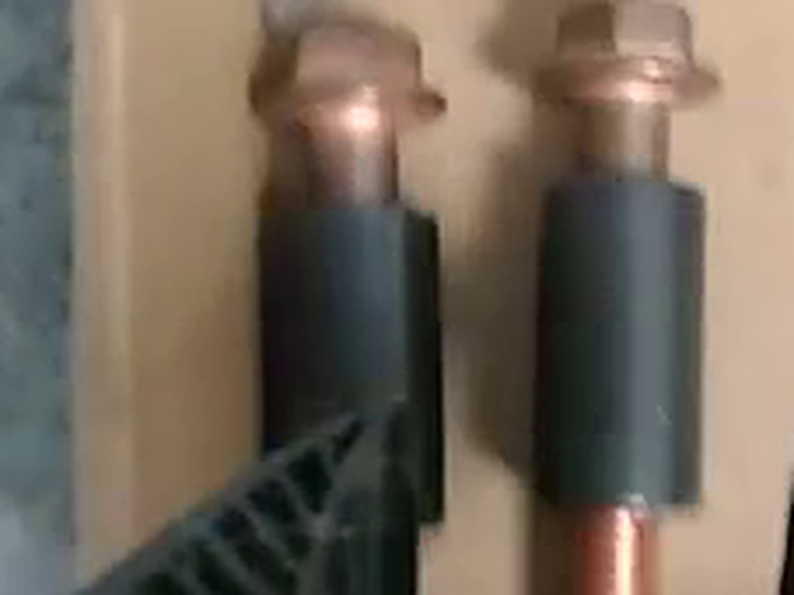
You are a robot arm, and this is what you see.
Input: From the camera, how far is the matte black cylindrical sleeve seen at <624, 239> in centimeters?
Output: 17.4 centimeters
Input: Actual length of the matte black cylindrical sleeve seen at <624, 239>, please. Give it in centimeters.
Output: 3.5 centimeters
Input: narrower than 3 centimeters, the matte black cylindrical sleeve seen at <624, 239>? Answer yes or no.
Output: yes
